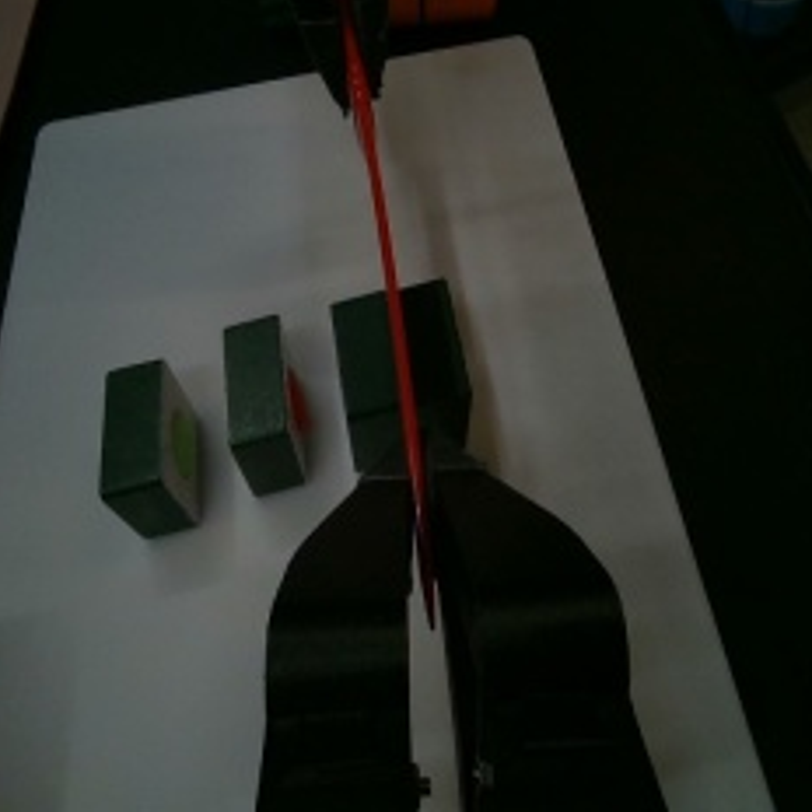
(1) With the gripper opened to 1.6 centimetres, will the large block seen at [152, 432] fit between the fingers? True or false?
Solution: false
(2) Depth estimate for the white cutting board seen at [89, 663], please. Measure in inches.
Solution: 6.6 inches
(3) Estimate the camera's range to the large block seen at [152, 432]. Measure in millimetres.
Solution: 161 millimetres
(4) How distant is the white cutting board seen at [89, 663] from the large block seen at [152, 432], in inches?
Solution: 2.4 inches
